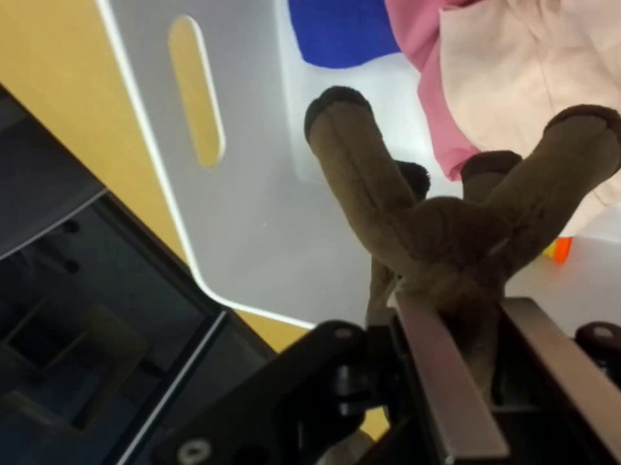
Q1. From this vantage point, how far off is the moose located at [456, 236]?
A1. 0.128 metres

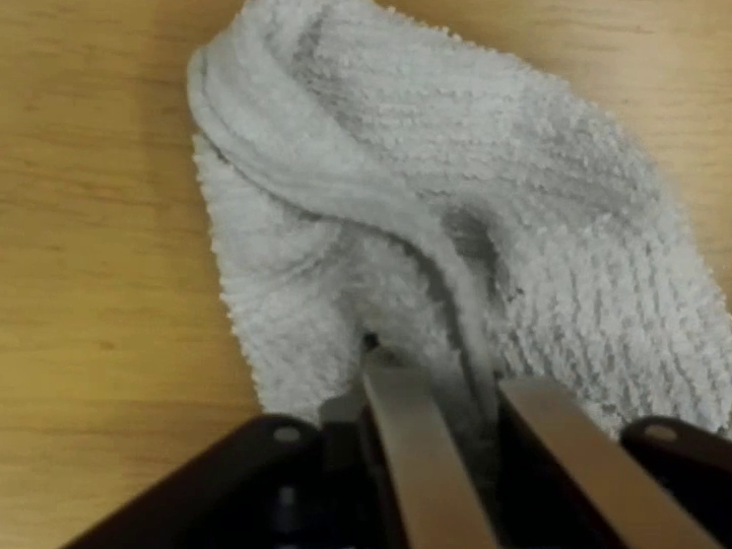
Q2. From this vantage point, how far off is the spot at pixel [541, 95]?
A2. 0.156 metres

